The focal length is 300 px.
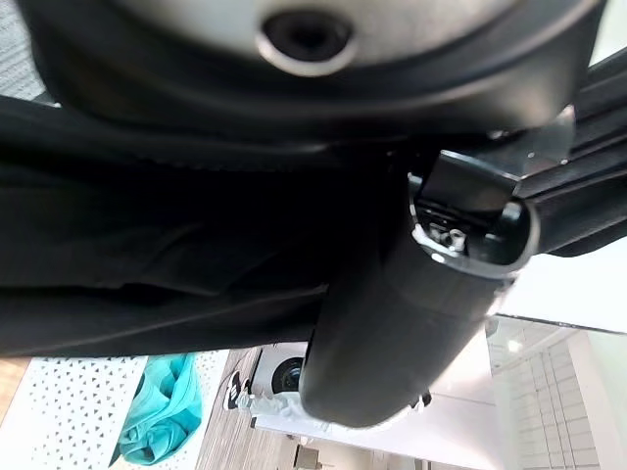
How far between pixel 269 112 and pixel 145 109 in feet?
0.10

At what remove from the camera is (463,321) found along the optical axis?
6.7 cm

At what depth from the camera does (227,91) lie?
62 mm

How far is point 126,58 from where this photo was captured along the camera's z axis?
61mm

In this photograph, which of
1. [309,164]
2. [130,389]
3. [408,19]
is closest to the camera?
[408,19]

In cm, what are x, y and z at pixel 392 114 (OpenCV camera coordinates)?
(1.4, -2.8, 6.4)

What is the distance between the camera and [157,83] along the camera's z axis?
0.06m

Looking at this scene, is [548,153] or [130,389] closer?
[548,153]

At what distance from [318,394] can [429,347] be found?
55 mm

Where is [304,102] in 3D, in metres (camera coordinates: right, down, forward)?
(-0.005, -0.030, 0.063)

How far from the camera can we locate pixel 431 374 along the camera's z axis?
7.8cm

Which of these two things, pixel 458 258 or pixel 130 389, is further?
pixel 130 389

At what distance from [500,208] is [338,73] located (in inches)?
1.88

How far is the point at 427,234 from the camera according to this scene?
0.245ft

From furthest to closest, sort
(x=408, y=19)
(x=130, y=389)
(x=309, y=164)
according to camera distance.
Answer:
(x=130, y=389) > (x=309, y=164) > (x=408, y=19)

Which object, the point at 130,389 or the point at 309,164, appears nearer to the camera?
the point at 309,164

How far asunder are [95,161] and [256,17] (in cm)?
7.7

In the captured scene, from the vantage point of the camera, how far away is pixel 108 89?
2.59 inches

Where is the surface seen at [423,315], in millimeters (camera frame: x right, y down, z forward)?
(23, 16, 70)

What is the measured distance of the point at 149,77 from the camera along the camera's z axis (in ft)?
0.21

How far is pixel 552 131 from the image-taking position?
0.216 feet

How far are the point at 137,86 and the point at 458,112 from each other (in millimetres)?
69

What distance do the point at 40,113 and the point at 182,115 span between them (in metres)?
0.08
